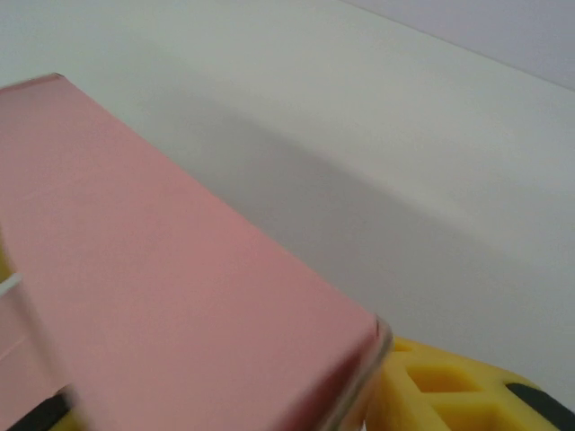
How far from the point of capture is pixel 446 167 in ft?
1.097

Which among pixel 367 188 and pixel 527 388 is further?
pixel 367 188

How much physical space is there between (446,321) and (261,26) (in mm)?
392

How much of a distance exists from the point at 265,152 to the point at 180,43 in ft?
0.641

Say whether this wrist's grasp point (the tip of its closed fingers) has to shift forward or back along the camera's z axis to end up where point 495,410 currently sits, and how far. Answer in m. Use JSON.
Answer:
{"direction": "back", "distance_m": 0.036}

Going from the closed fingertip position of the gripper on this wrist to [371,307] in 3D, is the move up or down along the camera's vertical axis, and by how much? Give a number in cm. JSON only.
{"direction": "down", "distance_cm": 3.4}

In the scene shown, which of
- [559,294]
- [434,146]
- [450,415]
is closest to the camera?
[450,415]

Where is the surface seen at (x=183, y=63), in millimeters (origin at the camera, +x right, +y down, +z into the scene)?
(-120, -172, 396)

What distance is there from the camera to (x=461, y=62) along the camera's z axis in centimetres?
41.3

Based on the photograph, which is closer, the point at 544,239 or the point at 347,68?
the point at 544,239

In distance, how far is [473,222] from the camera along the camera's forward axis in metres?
0.304

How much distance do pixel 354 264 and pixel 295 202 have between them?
7.4 centimetres

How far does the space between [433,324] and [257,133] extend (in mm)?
230

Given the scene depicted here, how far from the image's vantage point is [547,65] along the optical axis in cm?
38.5

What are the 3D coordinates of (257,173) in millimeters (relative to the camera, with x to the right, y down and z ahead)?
(-29, -38, 321)

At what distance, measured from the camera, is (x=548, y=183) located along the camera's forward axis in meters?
0.330

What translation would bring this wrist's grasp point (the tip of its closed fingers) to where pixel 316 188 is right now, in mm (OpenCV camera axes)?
(24, -60, 222)

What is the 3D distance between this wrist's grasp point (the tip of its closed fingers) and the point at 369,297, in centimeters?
18.5

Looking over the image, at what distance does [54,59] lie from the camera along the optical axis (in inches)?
15.35

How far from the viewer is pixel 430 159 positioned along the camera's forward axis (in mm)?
339

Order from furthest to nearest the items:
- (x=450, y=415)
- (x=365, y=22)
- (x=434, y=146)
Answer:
(x=365, y=22), (x=434, y=146), (x=450, y=415)

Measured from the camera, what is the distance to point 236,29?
0.432 metres

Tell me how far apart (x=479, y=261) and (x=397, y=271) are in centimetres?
7.0

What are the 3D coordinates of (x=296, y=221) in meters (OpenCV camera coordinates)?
(0.006, 0.005, 0.297)

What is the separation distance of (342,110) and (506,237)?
195mm

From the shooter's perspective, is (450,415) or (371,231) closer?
(450,415)

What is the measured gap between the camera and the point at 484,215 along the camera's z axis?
309 mm
